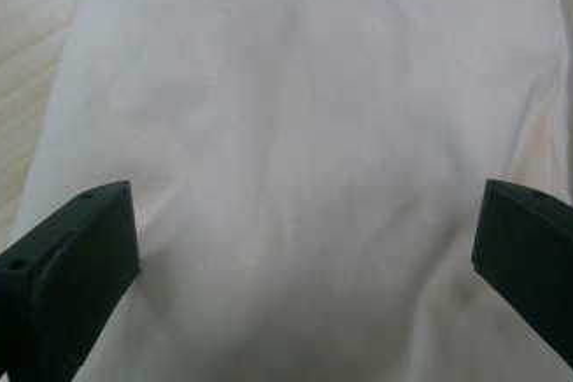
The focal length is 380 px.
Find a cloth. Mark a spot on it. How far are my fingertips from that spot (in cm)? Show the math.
Where the fingertips would meet: at (298, 197), depth ≈ 11.4 cm
Cloth: at (307, 137), depth ≈ 14.8 cm
Forward = object depth - fingertip depth = 14.8 - 11.4 = 3.4 cm
Right of the fingertips ≈ 0.6 cm
Down from the fingertips ≈ -2.1 cm
Distance = √(forward² + right² + down²) = √(3.4² + 0.6² + (-2.1)²) = 4.0 cm
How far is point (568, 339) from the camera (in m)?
0.07
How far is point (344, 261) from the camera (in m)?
0.13
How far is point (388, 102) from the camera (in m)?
0.15
